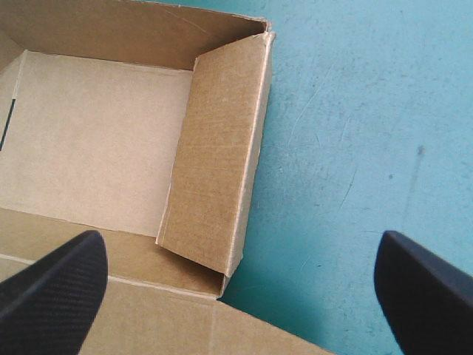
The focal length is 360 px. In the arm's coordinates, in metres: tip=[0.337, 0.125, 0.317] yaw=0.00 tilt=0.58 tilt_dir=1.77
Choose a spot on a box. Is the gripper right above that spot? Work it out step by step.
Box: pixel (134, 101)
Going straight down, the gripper lands at: (266, 242)
Gap right in the picture: about -0.142 m
Gap up in the picture: about 0.145 m
Picture right, in the arm's axes = (cos(yaw), sin(yaw)) = (cos(0.00), sin(0.00)) = (1.000, 0.000)
Picture up, in the arm's axes = (-sin(yaw), cos(yaw)) = (0.000, 1.000)
Move = gap right * picture right + gap up * picture up = -0.142 * (1.000, 0.000) + 0.145 * (0.000, 1.000) = (-0.142, 0.145) m
Goal = tip + move = (0.337, 0.125) + (-0.142, 0.145) = (0.195, 0.270) m
Distance to move = sqrt((-0.142)^2 + 0.145^2) = 0.203 m
Lined up (within 0.02 m)? 0.203 >= 0.02, so no
